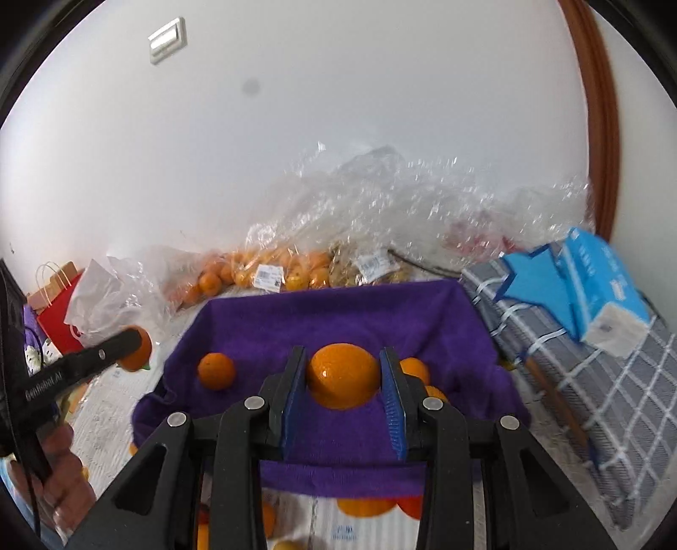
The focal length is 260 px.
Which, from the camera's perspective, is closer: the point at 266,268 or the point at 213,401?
the point at 213,401

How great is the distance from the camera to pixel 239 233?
0.456 metres

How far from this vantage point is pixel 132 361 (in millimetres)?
141

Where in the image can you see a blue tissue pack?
(601, 283)

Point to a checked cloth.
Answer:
(583, 380)

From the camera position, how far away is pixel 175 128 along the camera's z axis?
1.133ft

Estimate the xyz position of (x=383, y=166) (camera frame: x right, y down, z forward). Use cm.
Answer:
(6.3, -18.7, 36.9)

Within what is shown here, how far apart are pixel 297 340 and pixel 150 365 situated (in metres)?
0.233

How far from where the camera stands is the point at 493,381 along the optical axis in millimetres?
170

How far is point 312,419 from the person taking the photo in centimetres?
20.6

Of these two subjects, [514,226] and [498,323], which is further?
[514,226]

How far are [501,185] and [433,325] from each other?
0.990ft

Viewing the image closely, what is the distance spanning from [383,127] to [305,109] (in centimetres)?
12.5

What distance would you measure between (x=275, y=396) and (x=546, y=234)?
1.430 ft

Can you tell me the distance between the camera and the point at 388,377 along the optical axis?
0.097 metres

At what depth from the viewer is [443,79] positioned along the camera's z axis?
0.289 m

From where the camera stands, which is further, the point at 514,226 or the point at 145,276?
the point at 514,226

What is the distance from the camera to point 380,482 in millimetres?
130

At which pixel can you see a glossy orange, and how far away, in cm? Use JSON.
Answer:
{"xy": [342, 374], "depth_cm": 9.9}

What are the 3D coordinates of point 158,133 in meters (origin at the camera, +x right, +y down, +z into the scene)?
(-0.362, -0.302, 0.348)

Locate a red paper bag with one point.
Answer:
[59,313]
